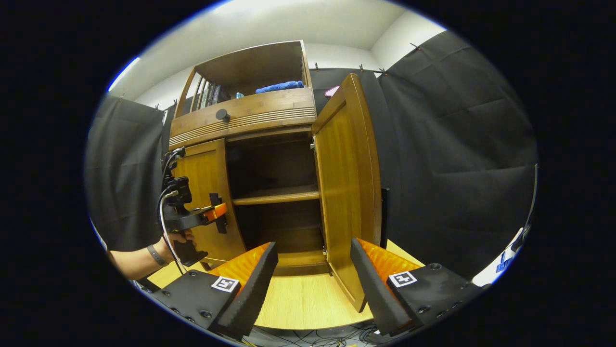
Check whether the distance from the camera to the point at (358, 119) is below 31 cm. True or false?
True.

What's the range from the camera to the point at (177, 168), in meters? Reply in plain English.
The z-distance from the camera to the point at (177, 168) is 0.422 m.

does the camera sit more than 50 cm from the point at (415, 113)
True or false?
True.

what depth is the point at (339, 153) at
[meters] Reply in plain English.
From the lens, the point at (339, 153) is about 0.249 m away.

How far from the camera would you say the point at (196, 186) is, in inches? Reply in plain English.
The camera sees the point at (196, 186) at a depth of 17.0 in.

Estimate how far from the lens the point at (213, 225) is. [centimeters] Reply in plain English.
The point at (213, 225) is at a depth of 44.2 cm.

